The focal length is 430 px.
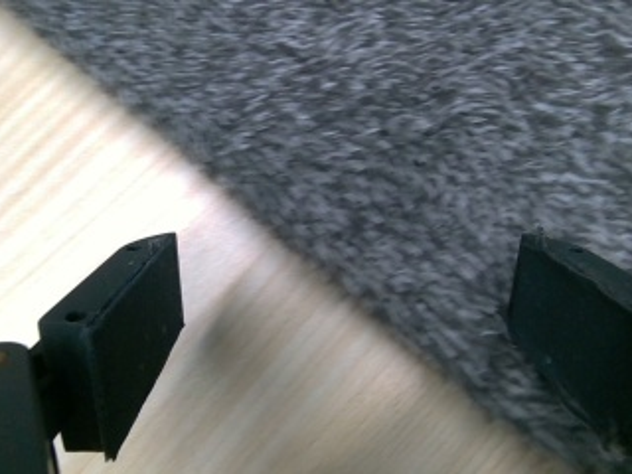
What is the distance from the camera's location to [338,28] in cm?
13.2

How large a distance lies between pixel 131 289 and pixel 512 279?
0.077 meters

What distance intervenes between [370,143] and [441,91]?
0.085 feet

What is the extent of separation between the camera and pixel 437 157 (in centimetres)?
11.7

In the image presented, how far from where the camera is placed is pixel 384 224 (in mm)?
113

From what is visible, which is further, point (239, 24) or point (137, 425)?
point (239, 24)

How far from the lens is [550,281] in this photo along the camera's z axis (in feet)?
0.262

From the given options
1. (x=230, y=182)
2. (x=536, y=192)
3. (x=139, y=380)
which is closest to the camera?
(x=139, y=380)

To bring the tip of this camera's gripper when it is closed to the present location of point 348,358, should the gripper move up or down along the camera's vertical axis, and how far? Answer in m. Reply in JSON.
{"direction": "down", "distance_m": 0.022}

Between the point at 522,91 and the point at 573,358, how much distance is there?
0.077 meters

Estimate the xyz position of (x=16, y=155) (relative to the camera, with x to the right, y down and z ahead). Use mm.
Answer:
(-94, -26, 131)

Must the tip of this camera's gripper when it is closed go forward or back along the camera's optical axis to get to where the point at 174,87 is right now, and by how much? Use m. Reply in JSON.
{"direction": "forward", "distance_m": 0.018}

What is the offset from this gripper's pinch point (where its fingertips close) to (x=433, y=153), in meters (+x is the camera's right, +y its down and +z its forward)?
(0.024, -0.030, 0.003)

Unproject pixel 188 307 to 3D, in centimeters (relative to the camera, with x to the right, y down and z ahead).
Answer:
(-3.4, 1.9, 11.3)

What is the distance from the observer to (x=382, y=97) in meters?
0.123

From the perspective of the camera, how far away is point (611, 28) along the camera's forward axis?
0.122 m

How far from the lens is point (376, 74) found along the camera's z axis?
126 mm

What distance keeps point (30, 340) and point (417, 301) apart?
10.4 centimetres

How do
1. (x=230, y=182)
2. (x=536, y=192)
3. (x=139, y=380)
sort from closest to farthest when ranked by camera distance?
(x=139, y=380)
(x=536, y=192)
(x=230, y=182)

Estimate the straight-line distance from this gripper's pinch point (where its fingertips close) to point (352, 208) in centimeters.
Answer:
1.5

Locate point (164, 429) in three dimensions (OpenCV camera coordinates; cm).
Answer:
(-3.8, 4.8, 10.5)

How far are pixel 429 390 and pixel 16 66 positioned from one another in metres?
0.163

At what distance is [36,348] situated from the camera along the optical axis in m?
0.065

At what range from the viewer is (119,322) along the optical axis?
0.069 metres

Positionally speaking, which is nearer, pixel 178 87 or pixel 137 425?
pixel 137 425

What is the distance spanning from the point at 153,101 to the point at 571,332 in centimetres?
12.5

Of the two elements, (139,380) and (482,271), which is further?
(482,271)
